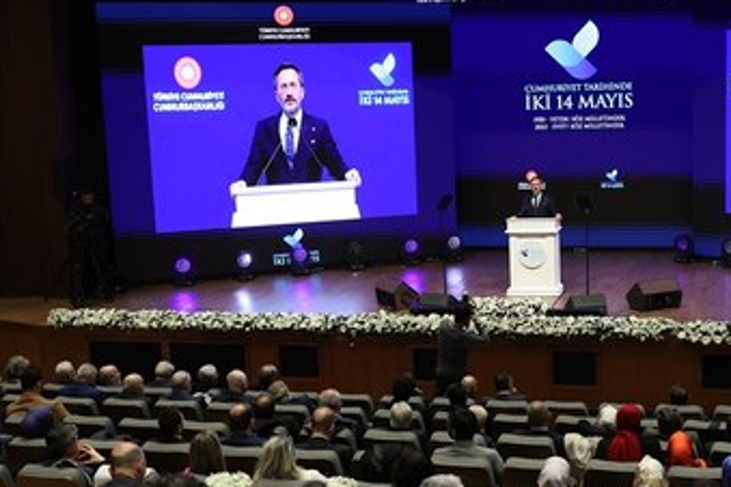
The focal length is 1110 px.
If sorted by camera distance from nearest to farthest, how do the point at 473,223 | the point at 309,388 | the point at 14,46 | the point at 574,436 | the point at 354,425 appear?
the point at 574,436 → the point at 354,425 → the point at 309,388 → the point at 14,46 → the point at 473,223

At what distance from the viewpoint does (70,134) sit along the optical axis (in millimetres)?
14271

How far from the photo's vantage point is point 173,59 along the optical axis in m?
14.9

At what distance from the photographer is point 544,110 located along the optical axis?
53.0 feet

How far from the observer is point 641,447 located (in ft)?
21.4

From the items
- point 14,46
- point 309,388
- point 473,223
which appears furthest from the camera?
point 473,223

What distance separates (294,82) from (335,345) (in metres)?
5.14

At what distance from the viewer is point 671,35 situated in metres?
15.4

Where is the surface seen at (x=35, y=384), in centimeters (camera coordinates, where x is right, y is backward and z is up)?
(-266, -930, -115)

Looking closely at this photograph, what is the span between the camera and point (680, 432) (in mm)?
6705

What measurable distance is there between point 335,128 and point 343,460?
9241 mm

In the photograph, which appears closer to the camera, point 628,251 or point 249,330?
point 249,330

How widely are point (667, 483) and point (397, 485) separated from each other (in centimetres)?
145

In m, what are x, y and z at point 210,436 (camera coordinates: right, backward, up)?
(-0.78, -5.72, -0.98)

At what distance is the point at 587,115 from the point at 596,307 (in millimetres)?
5660

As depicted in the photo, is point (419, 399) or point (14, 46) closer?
point (419, 399)

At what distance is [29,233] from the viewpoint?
14306 millimetres

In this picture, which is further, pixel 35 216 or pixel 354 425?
pixel 35 216

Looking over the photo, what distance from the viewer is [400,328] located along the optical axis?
10881mm

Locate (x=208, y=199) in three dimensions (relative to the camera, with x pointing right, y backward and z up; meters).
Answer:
(-2.09, -15.16, 0.59)

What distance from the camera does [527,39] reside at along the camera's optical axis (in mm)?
16033

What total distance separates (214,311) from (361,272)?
3285mm

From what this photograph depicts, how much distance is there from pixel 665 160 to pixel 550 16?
2659mm
